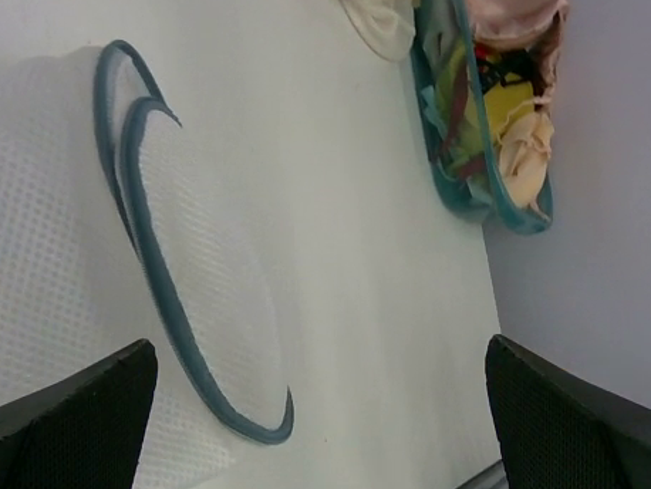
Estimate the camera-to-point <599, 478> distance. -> 0.085m
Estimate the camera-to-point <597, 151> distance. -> 0.776m
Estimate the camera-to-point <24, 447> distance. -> 0.082m
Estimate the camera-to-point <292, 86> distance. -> 0.488m
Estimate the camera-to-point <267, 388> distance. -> 0.231m
